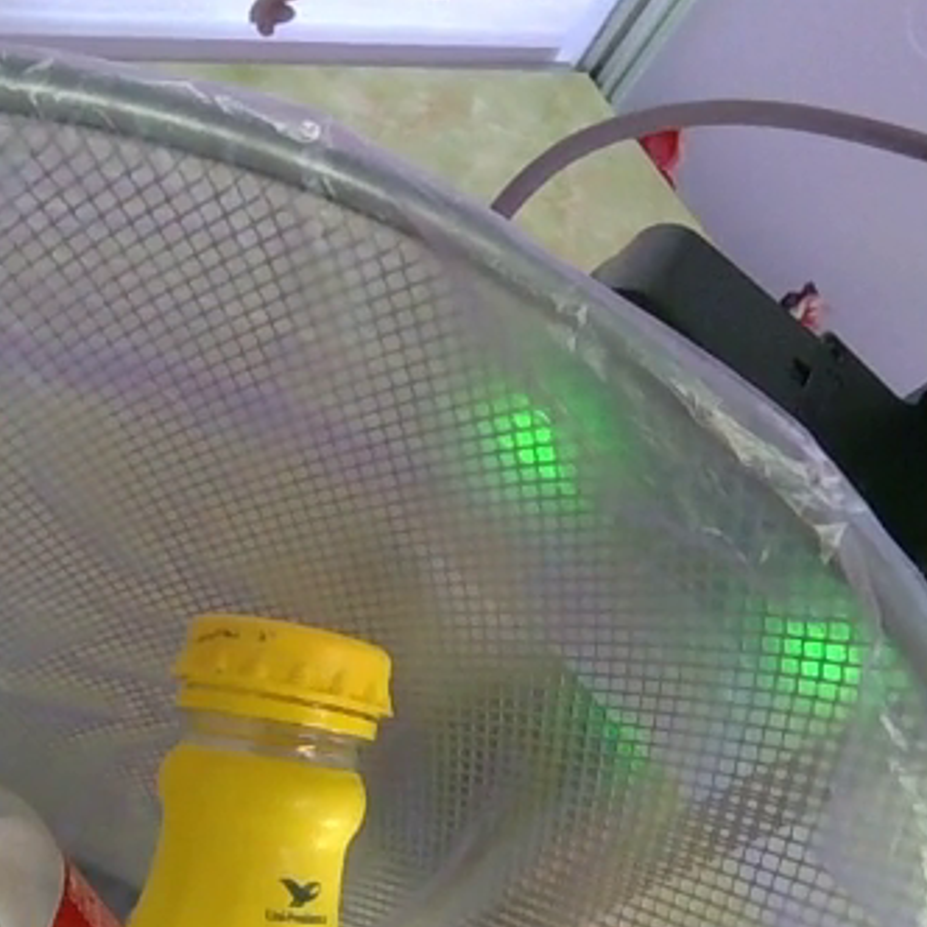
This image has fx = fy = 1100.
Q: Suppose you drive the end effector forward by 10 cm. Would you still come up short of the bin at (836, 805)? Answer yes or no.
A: No
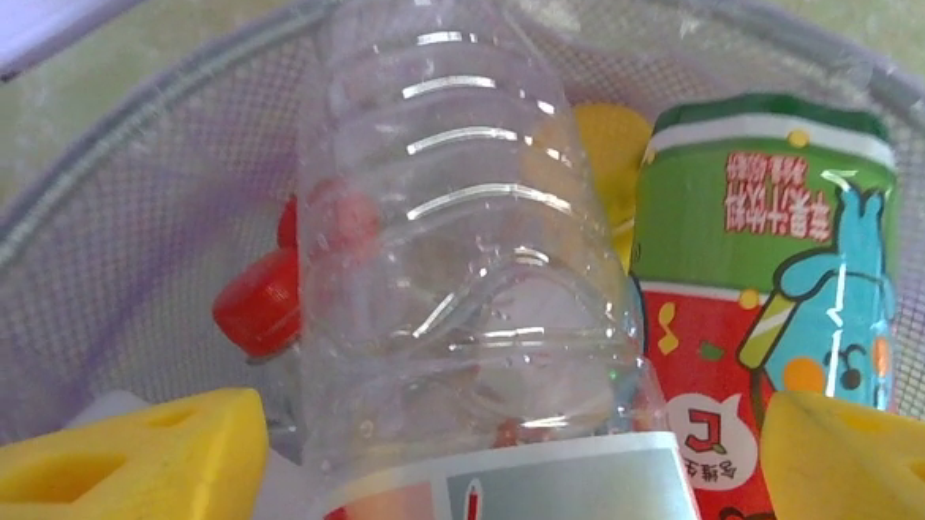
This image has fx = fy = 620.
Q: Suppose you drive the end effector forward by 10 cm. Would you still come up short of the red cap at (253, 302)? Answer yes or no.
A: No
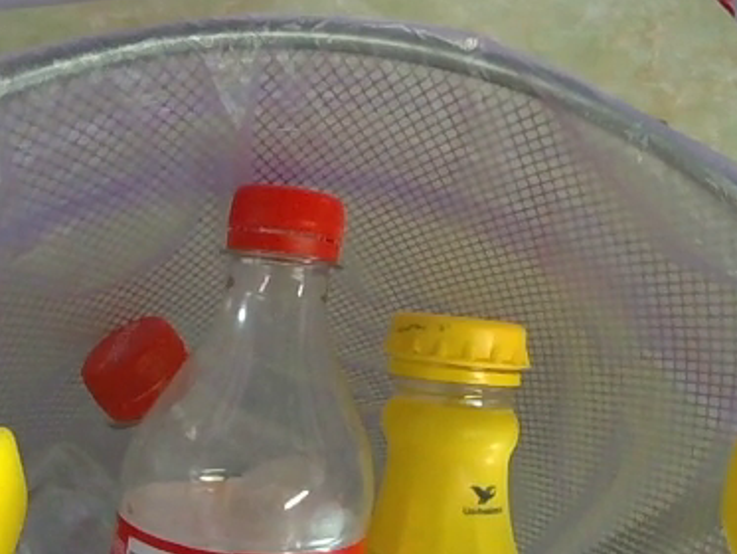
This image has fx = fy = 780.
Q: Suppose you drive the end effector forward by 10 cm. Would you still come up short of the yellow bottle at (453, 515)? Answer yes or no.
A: No
